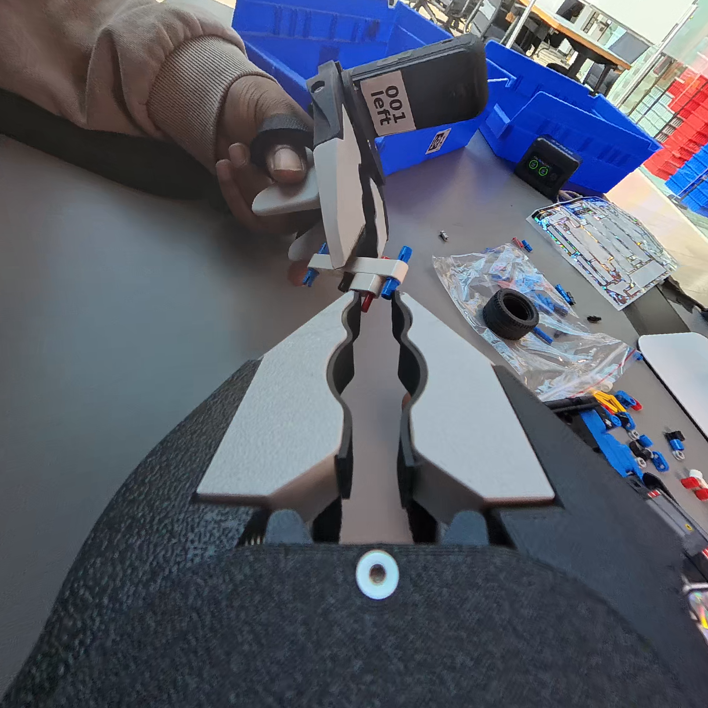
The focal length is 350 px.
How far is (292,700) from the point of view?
0.043 meters

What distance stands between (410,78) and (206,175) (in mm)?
168

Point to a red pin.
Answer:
(365,301)

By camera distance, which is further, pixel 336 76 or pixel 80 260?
pixel 80 260

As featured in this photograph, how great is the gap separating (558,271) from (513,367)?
196 mm

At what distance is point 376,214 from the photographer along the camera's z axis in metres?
0.198

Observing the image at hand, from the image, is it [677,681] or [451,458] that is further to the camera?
[451,458]

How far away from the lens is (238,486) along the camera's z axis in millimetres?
69

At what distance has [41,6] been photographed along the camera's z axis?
0.705 ft

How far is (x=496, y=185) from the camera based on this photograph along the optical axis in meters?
0.470

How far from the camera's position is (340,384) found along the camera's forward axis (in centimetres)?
10.5

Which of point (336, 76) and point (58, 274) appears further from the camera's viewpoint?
point (58, 274)

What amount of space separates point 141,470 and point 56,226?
0.227 meters

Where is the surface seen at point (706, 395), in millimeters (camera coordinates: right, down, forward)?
(360, 40, 336)

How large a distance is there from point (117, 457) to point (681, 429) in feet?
1.381

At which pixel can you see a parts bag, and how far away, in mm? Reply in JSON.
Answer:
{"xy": [528, 316], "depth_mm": 294}

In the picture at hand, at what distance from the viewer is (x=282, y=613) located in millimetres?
50

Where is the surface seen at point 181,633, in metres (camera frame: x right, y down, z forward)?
(-0.021, 0.034, 0.049)

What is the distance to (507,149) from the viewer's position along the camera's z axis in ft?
1.705
